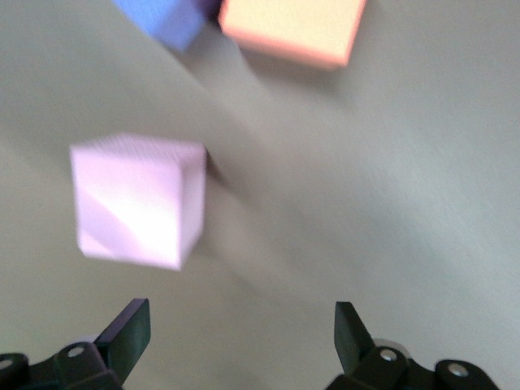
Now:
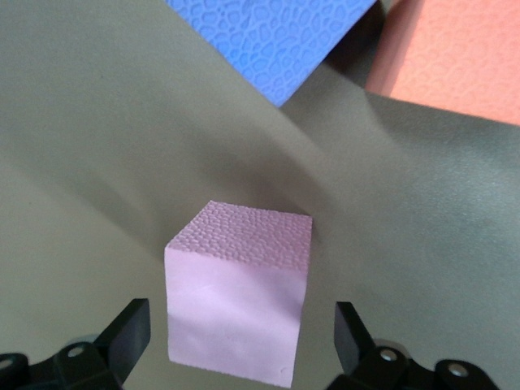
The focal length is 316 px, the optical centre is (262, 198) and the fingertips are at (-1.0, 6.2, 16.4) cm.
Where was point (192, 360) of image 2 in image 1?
[99, 249]
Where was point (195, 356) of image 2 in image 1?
[101, 245]
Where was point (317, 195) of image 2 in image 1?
[205, 127]
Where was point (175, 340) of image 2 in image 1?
[85, 231]
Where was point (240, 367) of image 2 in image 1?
[136, 251]
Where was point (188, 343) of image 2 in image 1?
[95, 232]
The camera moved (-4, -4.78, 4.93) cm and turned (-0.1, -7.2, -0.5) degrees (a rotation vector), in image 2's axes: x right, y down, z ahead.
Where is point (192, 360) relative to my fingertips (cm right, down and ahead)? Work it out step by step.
Same point in image 1: (99, 249)
Lens distortion: small
Corrected for the turn = (99, 249) rotated by (0.1, 7.2, 0.5) degrees = (146, 245)
Parallax in y = 245 - 360 = -115 px
Pixels from centre = 245 - 198 = 47 px
Depth = (focal length * move down - pixels from centre * move ahead) / parallax = (316 * (-4.78) - 47 * 4.93) / (-115) = (-1510.48 - 231.71) / (-115) = -1742.19 / (-115) = 15.1 cm
Right of the camera = (x - centre x) * depth / focal length = (192 - 262) * 15.1 / 316 = -3.3 cm
Down from the camera = (y - centre y) * depth / focal length = (360 - 198) * 15.1 / 316 = 7.7 cm
From the fingertips = (right, down, depth) - fingertips = (-3.3, 7.7, 15.1) - (-1.0, 6.2, 16.4) = (-2.3, 1.5, -1.3) cm
Between the fingers? maybe
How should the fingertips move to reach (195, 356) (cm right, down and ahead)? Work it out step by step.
Same point in image 1: (101, 245)
Lens distortion: small
Corrected for the turn = (101, 245) rotated by (0.1, 7.2, 0.5) degrees = (148, 241)
Parallax in y = 241 - 356 = -115 px
Pixels from centre = 241 - 198 = 43 px
Depth = (focal length * move down - pixels from centre * move ahead) / parallax = (316 * (-4.78) - 43 * 4.93) / (-115) = (-1510.48 - 211.99) / (-115) = -1722.47 / (-115) = 15.0 cm
Right of the camera = (x - centre x) * depth / focal length = (195 - 262) * 15.0 / 316 = -3.2 cm
Down from the camera = (y - centre y) * depth / focal length = (356 - 198) * 15.0 / 316 = 7.5 cm
From the fingertips = (right, down, depth) - fingertips = (-3.2, 7.5, 15.0) - (-1.0, 6.2, 16.4) = (-2.2, 1.3, -1.4) cm
Between the fingers? maybe
